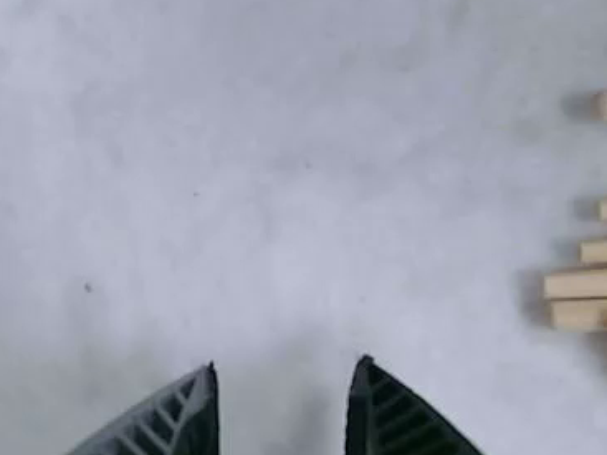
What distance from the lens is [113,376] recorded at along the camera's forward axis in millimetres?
131

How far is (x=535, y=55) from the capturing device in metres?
0.133

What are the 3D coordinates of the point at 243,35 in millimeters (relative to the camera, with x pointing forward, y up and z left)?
(137, 35, 11)

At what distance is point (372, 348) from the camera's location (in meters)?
0.129

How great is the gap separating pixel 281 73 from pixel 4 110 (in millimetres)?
52

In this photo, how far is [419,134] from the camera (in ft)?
0.436

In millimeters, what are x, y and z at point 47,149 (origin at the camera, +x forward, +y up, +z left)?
(136, 14, 47)

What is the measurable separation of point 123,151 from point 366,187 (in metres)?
0.044

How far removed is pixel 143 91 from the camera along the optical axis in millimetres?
137

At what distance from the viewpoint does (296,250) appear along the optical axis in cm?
13.2

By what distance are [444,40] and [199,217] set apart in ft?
0.173

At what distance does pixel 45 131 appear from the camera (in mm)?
137

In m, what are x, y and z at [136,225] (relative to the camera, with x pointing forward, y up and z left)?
(0.134, 0.000, 0.030)

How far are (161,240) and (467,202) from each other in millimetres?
54

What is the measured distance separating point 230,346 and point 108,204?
0.112 ft

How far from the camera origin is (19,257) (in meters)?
0.134

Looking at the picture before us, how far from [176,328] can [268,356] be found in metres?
0.017

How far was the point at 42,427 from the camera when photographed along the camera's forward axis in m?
0.131
